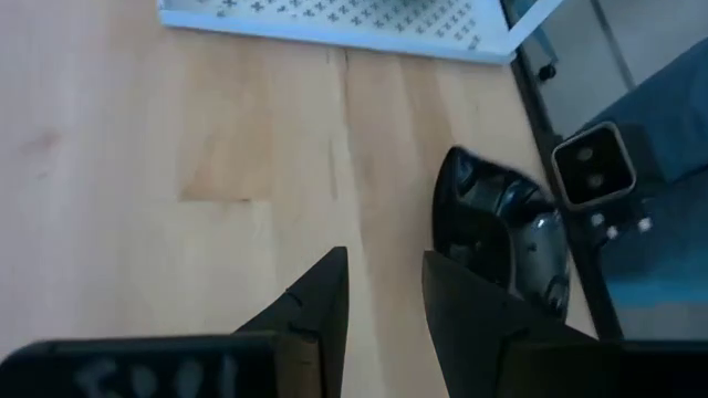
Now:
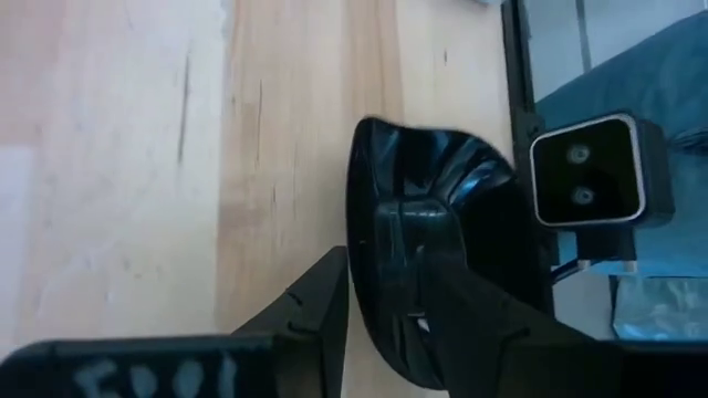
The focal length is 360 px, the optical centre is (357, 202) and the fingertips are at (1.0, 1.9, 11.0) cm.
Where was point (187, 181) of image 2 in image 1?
[341, 208]
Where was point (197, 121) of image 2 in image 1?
[340, 172]
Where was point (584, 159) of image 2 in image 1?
[590, 156]
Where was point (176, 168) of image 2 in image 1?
[333, 202]
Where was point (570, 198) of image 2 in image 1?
[587, 184]
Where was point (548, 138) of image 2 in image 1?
[562, 147]
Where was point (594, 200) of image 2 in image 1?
[603, 182]
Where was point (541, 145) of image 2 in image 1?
[559, 152]
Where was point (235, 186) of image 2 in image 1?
[366, 207]
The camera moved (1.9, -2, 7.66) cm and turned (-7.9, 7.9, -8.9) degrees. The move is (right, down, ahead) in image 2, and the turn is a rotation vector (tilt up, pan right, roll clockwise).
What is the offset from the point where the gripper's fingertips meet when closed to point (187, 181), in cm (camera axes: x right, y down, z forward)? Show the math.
Same point in image 1: (341, 208)
Lens distortion: small
Corrected for the turn = (341, 208) rotated by (7.9, -7.9, 8.9) degrees = (294, 151)
Shift in x = 294 − 187 = 107 px
Pixels from centre = 294 − 357 = -63 px
Depth = (focal length × move right − pixels from centre × move ahead) ÷ shift = (360 × 1.9 − (-63) × 7.66) ÷ 107 = (684 − (-482.58)) ÷ 107 = 1166.58 ÷ 107 = 10.9 cm
Right of the camera = (x − centre x) × depth ÷ focal length = (187 − 357) × 10.9 ÷ 360 = -5.1 cm
Down from the camera = (y − centre y) × depth ÷ focal length = (181 − 202) × 10.9 ÷ 360 = -0.6 cm
Offset = (right, down, depth) − fingertips = (-5.1, -0.6, 10.9) − (1.0, 1.9, 11.0) = (-6.1, -2.5, -0.1) cm
Is that point where the fingertips would close? no
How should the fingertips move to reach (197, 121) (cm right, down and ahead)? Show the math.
Same point in image 1: (340, 172)
Lens distortion: small
Corrected for the turn = (340, 172) rotated by (7.9, -7.9, 8.9) degrees = (298, 114)
Shift in x = 298 − 197 = 101 px
Pixels from centre = 298 − 357 = -59 px
Depth = (focal length × move right − pixels from centre × move ahead) ÷ shift = (360 × 1.9 − (-59) × 7.66) ÷ 101 = (684 − (-451.94)) ÷ 101 = 1135.94 ÷ 101 = 11.2 cm
Right of the camera = (x − centre x) × depth ÷ focal length = (197 − 357) × 11.2 ÷ 360 = -5.0 cm
Down from the camera = (y − centre y) × depth ÷ focal length = (121 − 202) × 11.2 ÷ 360 = -2.5 cm
Offset = (right, down, depth) − fingertips = (-5.0, -2.5, 11.2) − (1.0, 1.9, 11.0) = (-6.0, -4.4, 0.2) cm
Is that point where the fingertips would close? no
